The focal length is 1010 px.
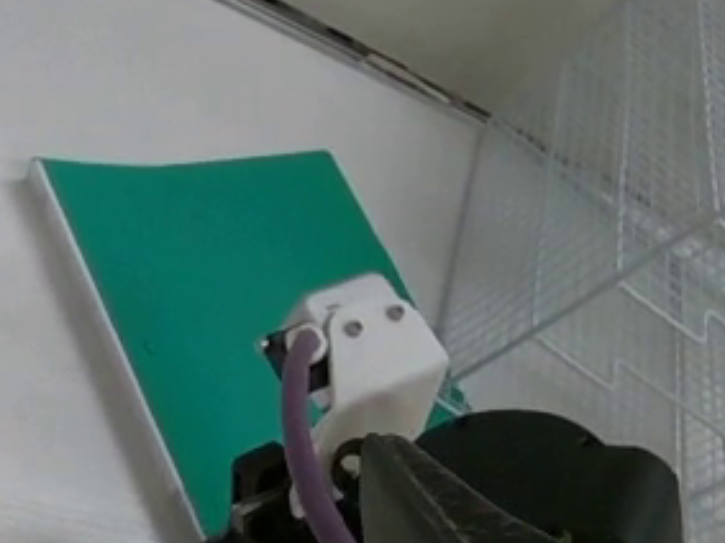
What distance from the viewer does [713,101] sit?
579 millimetres

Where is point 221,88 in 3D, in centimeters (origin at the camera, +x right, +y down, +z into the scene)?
(-9.3, -12.0, 66.2)

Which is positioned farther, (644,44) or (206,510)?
(644,44)

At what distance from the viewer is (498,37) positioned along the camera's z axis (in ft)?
2.677

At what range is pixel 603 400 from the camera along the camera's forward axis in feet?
2.398

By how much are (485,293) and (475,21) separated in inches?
9.98

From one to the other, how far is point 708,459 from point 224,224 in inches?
16.38

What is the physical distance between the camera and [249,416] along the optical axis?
20.67 inches

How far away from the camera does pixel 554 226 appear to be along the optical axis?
62.9 centimetres

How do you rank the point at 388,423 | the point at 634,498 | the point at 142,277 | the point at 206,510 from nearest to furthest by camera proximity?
the point at 634,498, the point at 388,423, the point at 206,510, the point at 142,277

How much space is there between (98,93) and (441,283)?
10.20 inches

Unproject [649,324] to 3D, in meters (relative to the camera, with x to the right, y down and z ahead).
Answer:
(0.220, 0.042, 0.821)

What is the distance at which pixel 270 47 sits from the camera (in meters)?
0.717

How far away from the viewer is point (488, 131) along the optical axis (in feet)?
2.687

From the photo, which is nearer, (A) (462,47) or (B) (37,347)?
(B) (37,347)

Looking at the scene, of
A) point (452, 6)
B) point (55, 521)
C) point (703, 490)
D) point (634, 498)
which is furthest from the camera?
point (452, 6)

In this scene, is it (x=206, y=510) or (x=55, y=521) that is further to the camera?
(x=206, y=510)

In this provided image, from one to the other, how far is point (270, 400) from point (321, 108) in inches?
10.02

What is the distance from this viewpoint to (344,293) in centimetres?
34.9

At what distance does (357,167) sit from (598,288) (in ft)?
0.725

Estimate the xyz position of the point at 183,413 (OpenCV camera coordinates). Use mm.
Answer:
(-90, 72, 496)

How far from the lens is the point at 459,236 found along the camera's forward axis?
0.733 m

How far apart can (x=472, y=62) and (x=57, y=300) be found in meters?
0.455
